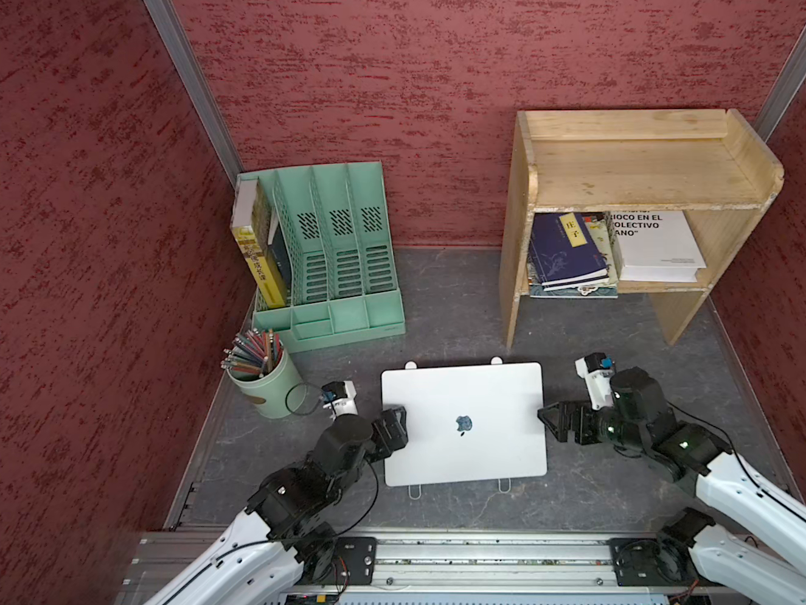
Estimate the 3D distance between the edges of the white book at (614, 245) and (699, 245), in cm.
17.2
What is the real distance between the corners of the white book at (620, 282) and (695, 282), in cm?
14.9
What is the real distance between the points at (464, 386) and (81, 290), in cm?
61.9
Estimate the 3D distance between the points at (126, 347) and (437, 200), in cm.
72.0
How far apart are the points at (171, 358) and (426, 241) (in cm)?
66.8
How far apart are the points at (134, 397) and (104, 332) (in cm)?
13.5
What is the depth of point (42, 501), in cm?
59.1
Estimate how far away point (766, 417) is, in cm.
98.1
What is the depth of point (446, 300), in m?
1.126
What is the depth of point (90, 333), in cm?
66.6
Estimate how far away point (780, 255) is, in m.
0.939
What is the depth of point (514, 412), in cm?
83.3
